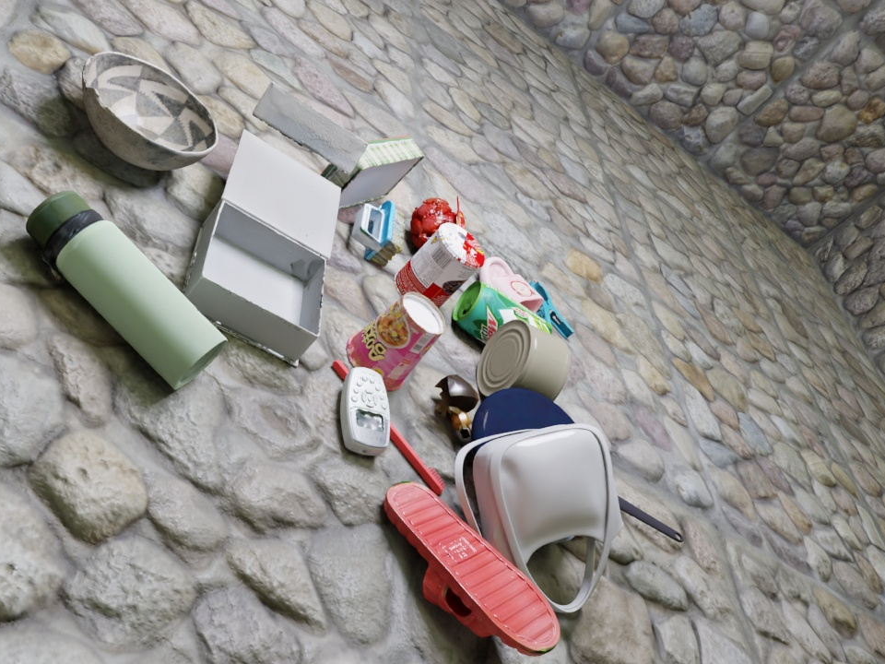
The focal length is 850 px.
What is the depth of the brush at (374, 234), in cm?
132.3
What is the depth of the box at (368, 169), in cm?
134.3
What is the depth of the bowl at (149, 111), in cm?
107.6
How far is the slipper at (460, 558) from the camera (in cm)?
94.2
